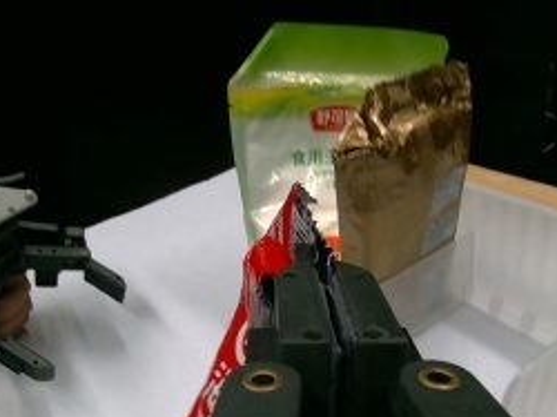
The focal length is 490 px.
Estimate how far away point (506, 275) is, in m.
0.326
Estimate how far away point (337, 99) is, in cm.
34.4
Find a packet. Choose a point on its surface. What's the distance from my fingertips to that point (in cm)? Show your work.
Where the fingertips would meet: at (317, 304), depth: about 11.2 cm
Packet: at (404, 143), depth: about 24.7 cm
Forward = object depth - fingertip depth = 24.7 - 11.2 = 13.5 cm
Right of the fingertips: about 5.5 cm
Down from the fingertips: about -7.2 cm
Straight-line distance = sqrt(forward^2 + right^2 + down^2) = sqrt(13.5^2 + 5.5^2 + (-7.2)^2) = 16.3 cm
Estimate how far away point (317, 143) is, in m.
0.353
